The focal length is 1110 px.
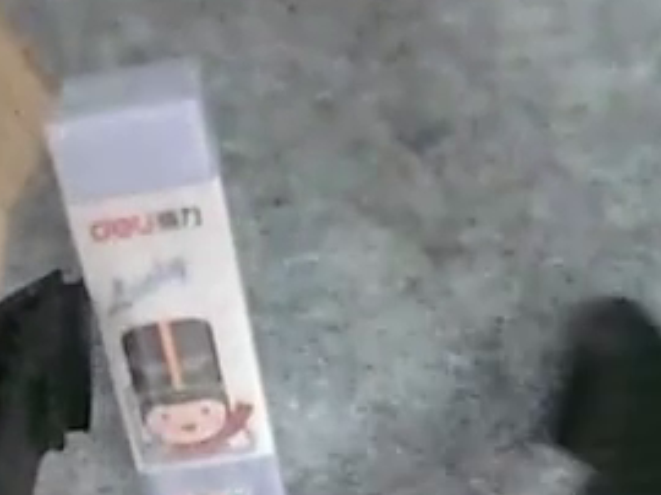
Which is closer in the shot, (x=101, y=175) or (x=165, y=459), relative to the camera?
(x=101, y=175)

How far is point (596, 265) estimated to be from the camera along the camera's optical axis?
0.130 meters

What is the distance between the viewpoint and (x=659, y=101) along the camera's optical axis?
122 mm

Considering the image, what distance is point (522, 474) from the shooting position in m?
0.144

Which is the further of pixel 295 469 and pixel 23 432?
pixel 295 469

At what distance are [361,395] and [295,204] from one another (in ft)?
0.088

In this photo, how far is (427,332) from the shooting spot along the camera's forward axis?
0.133 m

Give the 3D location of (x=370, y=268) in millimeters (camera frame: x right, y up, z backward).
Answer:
(4, -2, -128)

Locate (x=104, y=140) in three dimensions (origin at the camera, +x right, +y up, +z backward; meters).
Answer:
(-0.024, 0.011, -0.115)

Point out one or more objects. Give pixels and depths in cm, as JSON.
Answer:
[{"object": "eraser", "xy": [162, 329], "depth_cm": 12.8}]

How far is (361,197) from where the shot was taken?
124 millimetres

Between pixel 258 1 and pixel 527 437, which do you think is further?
pixel 527 437

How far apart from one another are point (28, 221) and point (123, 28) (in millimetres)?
26

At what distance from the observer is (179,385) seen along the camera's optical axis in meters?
0.132

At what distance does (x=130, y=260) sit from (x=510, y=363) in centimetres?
4.6

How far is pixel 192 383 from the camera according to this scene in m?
0.132

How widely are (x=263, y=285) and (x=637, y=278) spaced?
0.042m

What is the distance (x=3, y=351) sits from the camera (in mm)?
115
